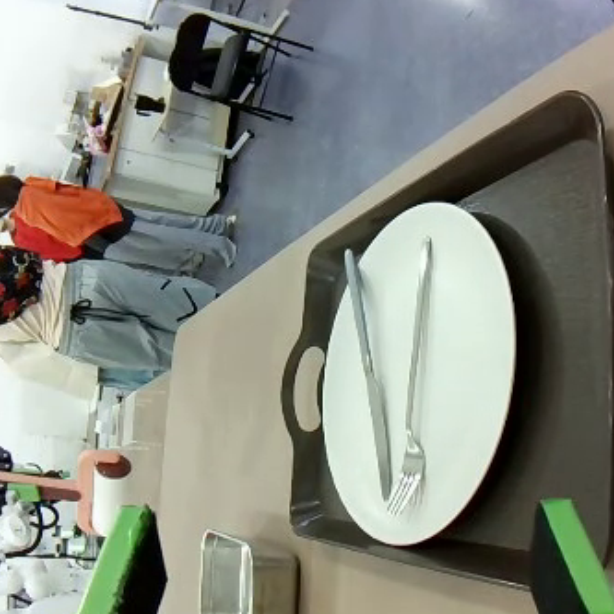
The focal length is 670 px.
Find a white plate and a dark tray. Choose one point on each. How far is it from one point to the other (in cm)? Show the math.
White plate: pixel (471, 349), depth ≈ 44.7 cm
Dark tray: pixel (535, 183), depth ≈ 43.7 cm
Offset in the image plane ≈ 12.1 cm
Depth offset = 44.7 - 43.7 = 1.0 cm
Distance = √(offset in the image plane² + depth offset²) = √(12.1² + 1.0²) = 12.1 cm
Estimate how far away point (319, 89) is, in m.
3.203
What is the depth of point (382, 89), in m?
2.583
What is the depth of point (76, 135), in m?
4.237
